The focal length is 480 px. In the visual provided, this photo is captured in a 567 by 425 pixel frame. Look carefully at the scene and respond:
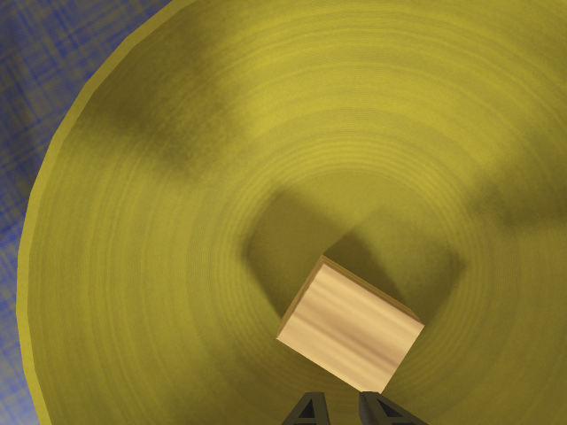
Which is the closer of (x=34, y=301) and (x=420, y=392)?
(x=34, y=301)

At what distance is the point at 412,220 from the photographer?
6.75 inches

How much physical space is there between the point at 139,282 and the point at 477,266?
4.61 inches

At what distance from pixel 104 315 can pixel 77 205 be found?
3.6 centimetres

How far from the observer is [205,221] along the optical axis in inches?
6.67

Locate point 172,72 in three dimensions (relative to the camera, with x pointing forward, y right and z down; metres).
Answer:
(0.135, -0.032, -0.040)

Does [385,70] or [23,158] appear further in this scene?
[23,158]

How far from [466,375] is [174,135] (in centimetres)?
12.8

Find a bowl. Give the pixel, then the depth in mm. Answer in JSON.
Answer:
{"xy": [288, 178], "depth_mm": 173}

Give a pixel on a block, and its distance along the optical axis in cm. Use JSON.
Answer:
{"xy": [349, 327], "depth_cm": 15.0}

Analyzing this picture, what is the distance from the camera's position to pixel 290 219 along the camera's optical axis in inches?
6.85

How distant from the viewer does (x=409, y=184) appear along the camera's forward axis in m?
0.171

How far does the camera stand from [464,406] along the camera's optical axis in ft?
0.533

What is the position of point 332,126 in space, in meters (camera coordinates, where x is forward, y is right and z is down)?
(0.167, 0.017, -0.030)

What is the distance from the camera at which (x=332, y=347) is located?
5.93 inches

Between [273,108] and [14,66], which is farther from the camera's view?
[14,66]

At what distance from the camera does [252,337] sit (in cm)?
17.5

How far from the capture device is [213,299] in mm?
173
